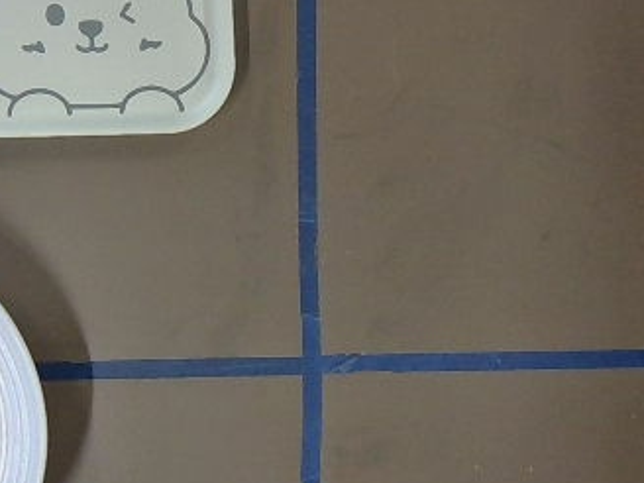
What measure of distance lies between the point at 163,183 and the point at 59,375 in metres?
0.115

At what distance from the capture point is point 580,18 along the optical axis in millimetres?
470

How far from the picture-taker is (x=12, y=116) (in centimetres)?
45.4

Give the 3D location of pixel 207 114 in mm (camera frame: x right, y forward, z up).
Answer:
(-58, 459, 64)

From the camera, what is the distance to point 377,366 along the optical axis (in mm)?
485

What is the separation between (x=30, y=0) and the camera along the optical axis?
44.8cm

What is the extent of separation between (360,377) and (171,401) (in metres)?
0.100

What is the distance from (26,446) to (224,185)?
0.163 metres

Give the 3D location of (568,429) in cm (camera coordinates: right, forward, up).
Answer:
(13.2, 49.6, -10.1)

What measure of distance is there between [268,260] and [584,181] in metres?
0.170

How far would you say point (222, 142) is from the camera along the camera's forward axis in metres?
0.465

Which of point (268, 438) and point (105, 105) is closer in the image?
point (105, 105)

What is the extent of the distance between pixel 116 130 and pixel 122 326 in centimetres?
10.2

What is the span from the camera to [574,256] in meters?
0.485

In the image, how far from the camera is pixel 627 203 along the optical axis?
0.483 meters

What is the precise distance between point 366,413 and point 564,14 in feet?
0.759

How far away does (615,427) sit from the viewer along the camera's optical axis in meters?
0.497

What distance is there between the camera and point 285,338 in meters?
0.480

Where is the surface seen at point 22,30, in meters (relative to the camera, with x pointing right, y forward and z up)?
(-0.149, 0.449, 0.105)
